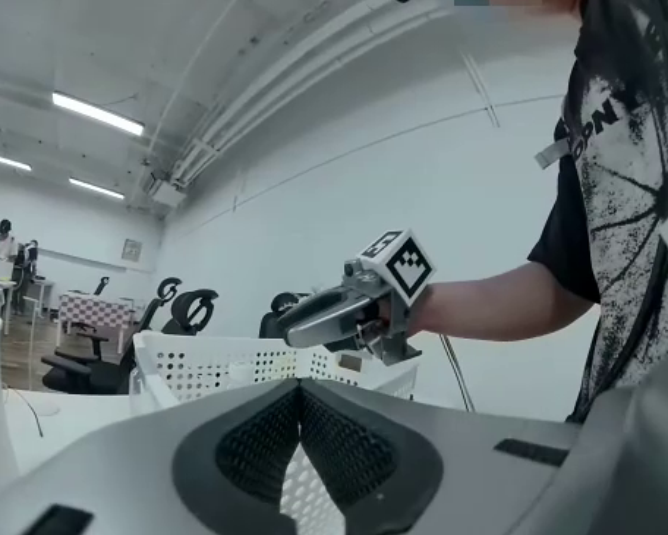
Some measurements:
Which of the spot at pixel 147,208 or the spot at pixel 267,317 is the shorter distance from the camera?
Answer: The spot at pixel 267,317
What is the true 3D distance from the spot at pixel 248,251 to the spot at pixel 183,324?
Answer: Approx. 153 cm
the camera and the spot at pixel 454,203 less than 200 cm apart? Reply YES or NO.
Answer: YES
